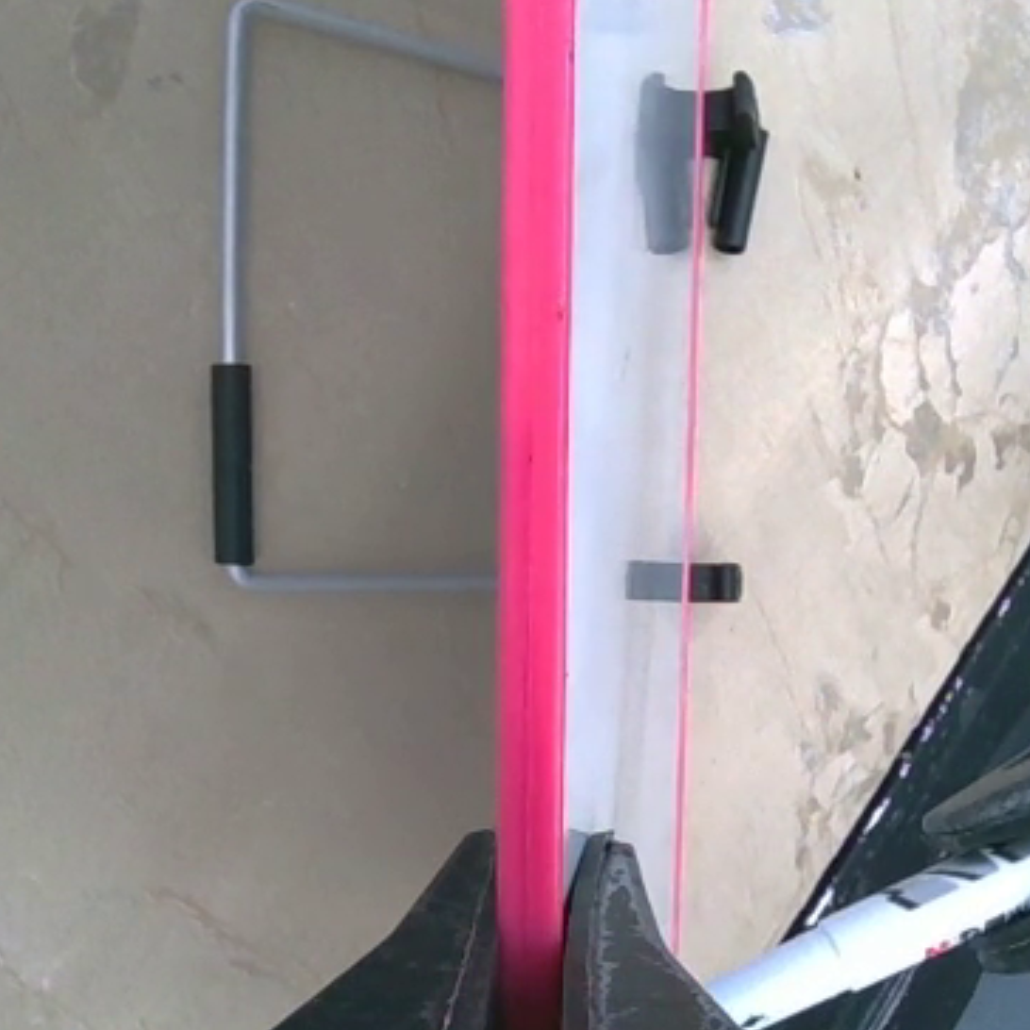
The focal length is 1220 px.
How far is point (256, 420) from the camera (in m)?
0.33
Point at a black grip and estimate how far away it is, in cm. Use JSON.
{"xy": [227, 377], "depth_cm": 32.0}
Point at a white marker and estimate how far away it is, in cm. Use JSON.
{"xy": [904, 923], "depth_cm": 15.3}
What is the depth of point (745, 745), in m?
0.46
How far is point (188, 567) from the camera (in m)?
0.32
